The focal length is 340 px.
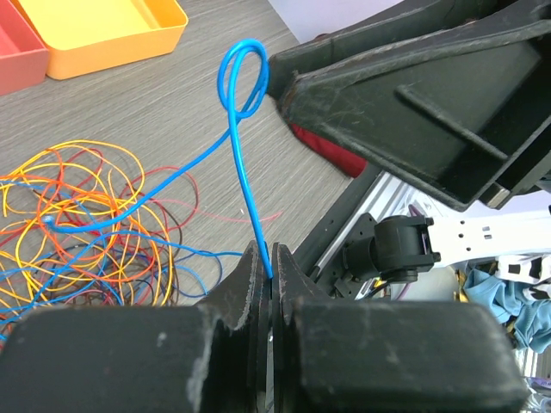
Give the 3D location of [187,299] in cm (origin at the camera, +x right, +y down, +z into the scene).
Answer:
(-10.4, 10.7, 39.3)

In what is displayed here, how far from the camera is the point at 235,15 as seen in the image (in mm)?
583

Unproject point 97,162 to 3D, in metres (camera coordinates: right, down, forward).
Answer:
(-0.205, -0.053, 0.385)

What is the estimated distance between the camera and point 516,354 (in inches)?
29.28

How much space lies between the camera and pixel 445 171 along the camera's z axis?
12.9 cm

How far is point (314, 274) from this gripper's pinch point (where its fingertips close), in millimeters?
374

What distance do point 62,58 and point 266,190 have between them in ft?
0.961

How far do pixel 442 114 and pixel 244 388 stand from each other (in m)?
0.103

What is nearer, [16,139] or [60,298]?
[60,298]

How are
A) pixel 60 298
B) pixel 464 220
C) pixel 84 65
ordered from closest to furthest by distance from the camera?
pixel 60 298, pixel 84 65, pixel 464 220

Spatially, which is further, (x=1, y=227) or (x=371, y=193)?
(x=371, y=193)

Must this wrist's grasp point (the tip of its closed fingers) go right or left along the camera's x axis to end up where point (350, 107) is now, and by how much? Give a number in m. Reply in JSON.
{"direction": "right", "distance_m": 0.026}

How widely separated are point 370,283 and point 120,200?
1.341 feet

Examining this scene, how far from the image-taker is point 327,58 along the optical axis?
0.123m

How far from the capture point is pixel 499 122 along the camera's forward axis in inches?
4.64

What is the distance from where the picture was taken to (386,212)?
2.129 feet

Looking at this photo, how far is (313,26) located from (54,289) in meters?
0.627

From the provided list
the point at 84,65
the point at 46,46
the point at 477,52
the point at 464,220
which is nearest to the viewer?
the point at 477,52

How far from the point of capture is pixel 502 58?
0.106 meters

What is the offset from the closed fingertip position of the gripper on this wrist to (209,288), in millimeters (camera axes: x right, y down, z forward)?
(-78, 80, 265)

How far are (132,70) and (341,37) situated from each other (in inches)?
16.00

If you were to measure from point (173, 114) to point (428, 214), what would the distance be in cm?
55.4

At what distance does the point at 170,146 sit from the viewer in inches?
17.40

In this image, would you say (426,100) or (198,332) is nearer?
(198,332)

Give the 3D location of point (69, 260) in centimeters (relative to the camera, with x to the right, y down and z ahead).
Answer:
(-21.0, 5.3, 34.0)

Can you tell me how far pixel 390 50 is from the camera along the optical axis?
0.102m

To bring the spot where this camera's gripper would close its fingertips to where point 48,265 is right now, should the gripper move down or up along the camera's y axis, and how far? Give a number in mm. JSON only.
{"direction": "down", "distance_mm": 38}
